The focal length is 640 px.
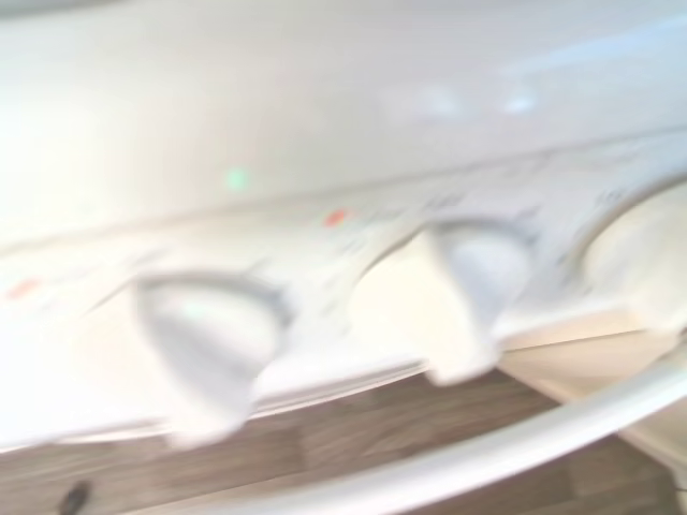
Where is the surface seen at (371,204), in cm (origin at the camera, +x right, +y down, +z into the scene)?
(0.5, -1.3, 15.0)

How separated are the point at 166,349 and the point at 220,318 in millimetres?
16

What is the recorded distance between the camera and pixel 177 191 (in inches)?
5.17

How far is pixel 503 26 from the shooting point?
0.420 feet

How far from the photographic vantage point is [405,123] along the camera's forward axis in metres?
0.132

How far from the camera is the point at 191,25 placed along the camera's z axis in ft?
0.378

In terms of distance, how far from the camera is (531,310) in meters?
0.213

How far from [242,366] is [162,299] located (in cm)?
2.8

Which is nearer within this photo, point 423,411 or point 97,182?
point 97,182

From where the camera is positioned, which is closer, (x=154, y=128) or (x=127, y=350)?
(x=154, y=128)

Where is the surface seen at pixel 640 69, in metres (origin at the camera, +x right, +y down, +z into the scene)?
(0.062, -0.042, 0.141)

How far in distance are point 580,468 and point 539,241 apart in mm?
1014

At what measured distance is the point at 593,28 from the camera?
0.133 metres

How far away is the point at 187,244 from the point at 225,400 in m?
0.040

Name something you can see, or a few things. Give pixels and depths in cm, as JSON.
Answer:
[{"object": "door handle", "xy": [483, 462], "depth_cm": 25.7}]

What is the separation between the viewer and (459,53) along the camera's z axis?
12.6cm

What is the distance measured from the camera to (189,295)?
0.149m

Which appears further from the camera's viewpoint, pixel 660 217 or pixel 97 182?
pixel 660 217
